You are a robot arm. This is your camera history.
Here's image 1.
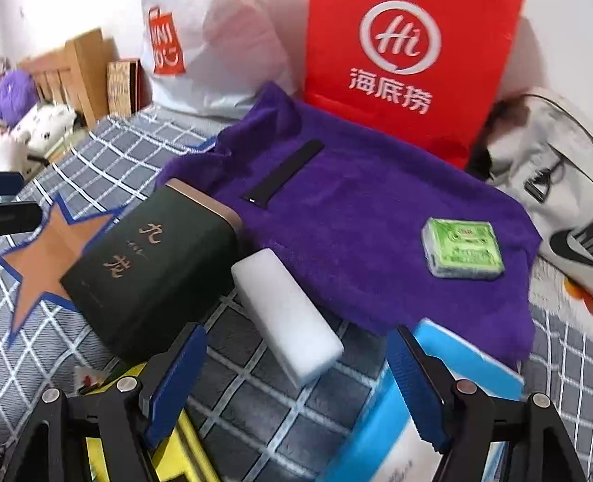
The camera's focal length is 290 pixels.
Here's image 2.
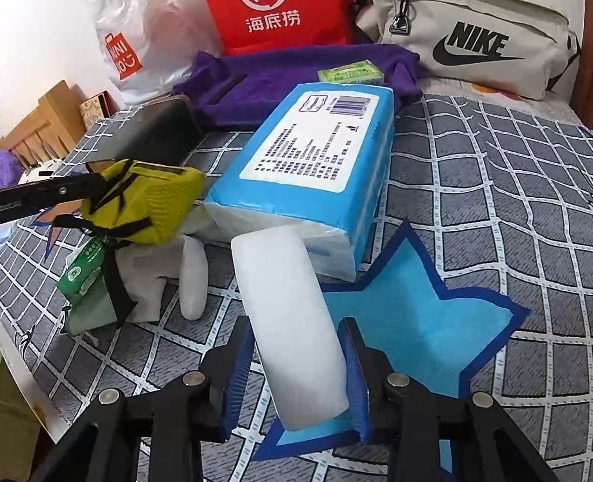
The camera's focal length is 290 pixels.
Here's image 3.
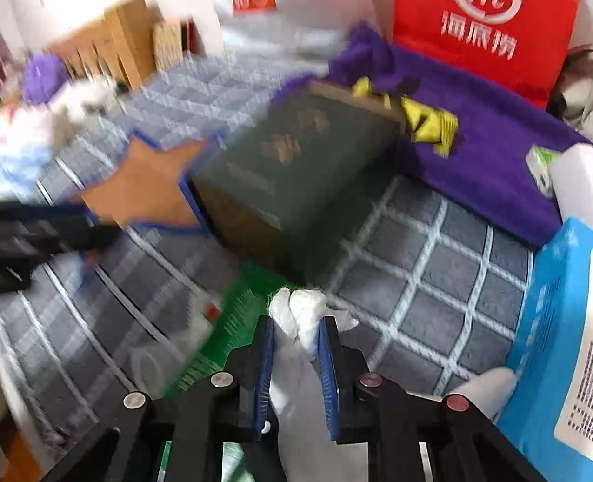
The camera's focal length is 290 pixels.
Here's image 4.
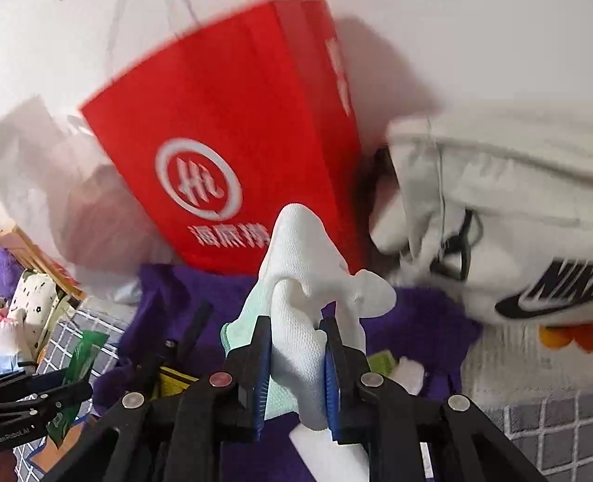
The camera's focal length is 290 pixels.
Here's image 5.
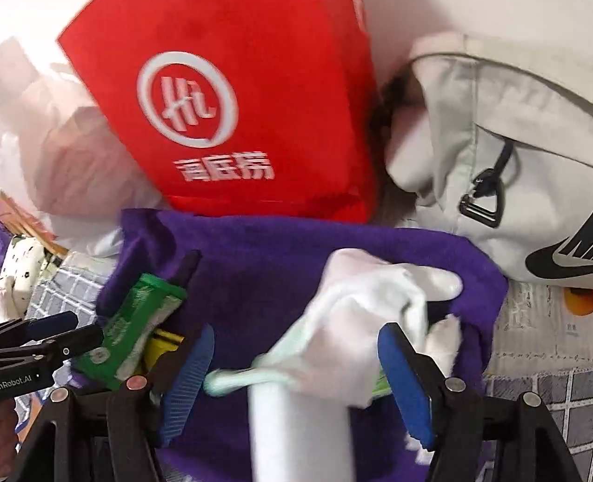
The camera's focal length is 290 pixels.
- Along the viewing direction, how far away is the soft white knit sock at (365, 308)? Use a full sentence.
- The camera is separated from the soft white knit sock at (365, 308) by 15.2 centimeters.
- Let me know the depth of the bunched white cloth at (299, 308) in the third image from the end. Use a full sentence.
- The distance from the camera to the bunched white cloth at (299, 308) in the third image from the end is 11.5 centimeters.
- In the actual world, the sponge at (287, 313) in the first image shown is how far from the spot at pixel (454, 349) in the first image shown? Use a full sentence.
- The Euclidean distance from the sponge at (287, 313) in the first image shown to the spot at pixel (454, 349) in the first image shown measures 9.8 centimeters.
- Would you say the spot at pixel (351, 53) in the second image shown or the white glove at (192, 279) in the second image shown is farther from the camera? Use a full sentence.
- Comparing how far the spot at pixel (351, 53) in the second image shown and the white glove at (192, 279) in the second image shown are from the camera, the farther is the spot at pixel (351, 53) in the second image shown.
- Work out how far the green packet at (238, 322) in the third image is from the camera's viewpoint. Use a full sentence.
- The green packet at (238, 322) in the third image is at a depth of 14.6 centimeters.
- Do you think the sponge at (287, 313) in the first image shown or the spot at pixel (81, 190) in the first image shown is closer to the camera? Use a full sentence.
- Comparing how far the sponge at (287, 313) in the first image shown and the spot at pixel (81, 190) in the first image shown are from the camera, the nearer is the sponge at (287, 313) in the first image shown.
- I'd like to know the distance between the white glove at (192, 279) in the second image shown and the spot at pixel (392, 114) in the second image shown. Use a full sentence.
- Between the white glove at (192, 279) in the second image shown and the spot at pixel (392, 114) in the second image shown, the distance is 20.1 centimeters.
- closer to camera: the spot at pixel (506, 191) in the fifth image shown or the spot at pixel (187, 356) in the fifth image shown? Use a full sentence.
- Depth-wise, of the spot at pixel (506, 191) in the fifth image shown and the spot at pixel (187, 356) in the fifth image shown, the nearer is the spot at pixel (187, 356) in the fifth image shown.
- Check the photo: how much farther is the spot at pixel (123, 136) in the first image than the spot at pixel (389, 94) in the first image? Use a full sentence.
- The spot at pixel (123, 136) in the first image sits deeper in the scene than the spot at pixel (389, 94) in the first image, by 6.0 centimeters.
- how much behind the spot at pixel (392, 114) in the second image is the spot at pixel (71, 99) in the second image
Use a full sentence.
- Behind the spot at pixel (392, 114) in the second image, at a greater camera distance, sits the spot at pixel (71, 99) in the second image, by 47.2 centimeters.
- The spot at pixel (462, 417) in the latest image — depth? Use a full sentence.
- The spot at pixel (462, 417) in the latest image is at a depth of 5.4 centimeters.
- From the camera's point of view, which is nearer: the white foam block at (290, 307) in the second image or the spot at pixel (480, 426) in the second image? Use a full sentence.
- The white foam block at (290, 307) in the second image and the spot at pixel (480, 426) in the second image differ in depth, and the closer of them is the spot at pixel (480, 426) in the second image.
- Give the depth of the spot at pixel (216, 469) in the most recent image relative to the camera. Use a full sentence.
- Relative to the camera, the spot at pixel (216, 469) in the most recent image sits at a depth of 14.7 centimeters.
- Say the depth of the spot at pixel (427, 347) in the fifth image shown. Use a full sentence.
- The spot at pixel (427, 347) in the fifth image shown sits 14.0 centimeters from the camera.
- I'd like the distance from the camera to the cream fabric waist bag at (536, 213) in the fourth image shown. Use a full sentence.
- The depth of the cream fabric waist bag at (536, 213) in the fourth image shown is 14.6 centimeters.
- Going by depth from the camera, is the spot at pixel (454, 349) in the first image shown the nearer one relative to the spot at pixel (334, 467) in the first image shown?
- no
